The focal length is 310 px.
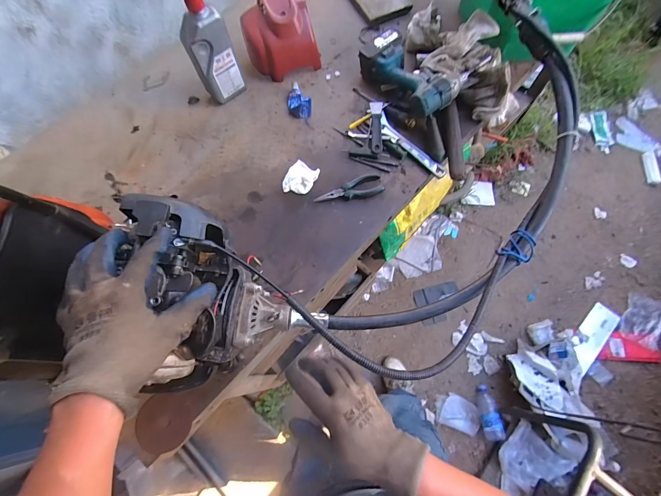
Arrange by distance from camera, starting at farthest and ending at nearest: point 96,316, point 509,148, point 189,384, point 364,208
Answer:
point 509,148
point 364,208
point 189,384
point 96,316

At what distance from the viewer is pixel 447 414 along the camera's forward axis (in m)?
1.26

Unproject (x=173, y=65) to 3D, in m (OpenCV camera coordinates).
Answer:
(-0.452, -0.524, 0.896)

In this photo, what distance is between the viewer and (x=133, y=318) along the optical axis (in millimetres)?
280

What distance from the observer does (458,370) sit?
4.387 ft

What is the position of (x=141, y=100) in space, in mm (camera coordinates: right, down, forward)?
(-502, -390, 827)

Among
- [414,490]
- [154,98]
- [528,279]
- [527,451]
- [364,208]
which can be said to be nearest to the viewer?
[414,490]

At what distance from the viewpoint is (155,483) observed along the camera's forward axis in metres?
1.04

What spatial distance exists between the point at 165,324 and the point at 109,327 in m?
0.04

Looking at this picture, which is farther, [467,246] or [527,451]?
[467,246]

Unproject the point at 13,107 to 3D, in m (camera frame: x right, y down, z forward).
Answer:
(-1.018, -0.452, 1.002)

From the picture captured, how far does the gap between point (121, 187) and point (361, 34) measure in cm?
75.1

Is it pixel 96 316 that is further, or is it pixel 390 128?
pixel 390 128

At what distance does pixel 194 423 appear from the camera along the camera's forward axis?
58.0 cm

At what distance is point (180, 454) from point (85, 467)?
1.07 meters

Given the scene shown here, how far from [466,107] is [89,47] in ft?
4.06

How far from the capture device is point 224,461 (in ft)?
3.67

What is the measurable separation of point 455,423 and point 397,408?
60.2cm

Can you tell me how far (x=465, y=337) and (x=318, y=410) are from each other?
0.22m

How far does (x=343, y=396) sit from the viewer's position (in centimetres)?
36.9

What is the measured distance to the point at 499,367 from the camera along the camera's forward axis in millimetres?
1328

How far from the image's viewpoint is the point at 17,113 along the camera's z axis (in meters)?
1.02

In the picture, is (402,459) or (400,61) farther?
(400,61)
